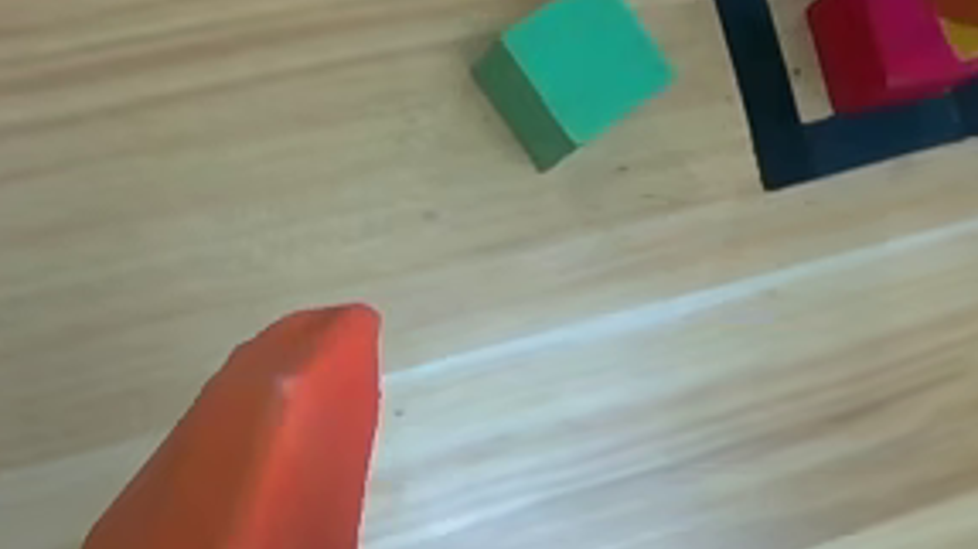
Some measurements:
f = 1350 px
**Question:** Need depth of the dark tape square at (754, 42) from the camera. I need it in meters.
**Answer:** Roughly 0.462 m.

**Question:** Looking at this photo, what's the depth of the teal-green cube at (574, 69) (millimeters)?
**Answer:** Roughly 396 mm.

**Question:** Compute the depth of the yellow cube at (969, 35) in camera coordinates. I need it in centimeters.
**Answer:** Roughly 39.7 cm.

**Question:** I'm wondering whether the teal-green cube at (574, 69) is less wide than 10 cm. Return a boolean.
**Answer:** True

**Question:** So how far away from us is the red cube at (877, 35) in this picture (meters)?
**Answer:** Roughly 0.432 m.

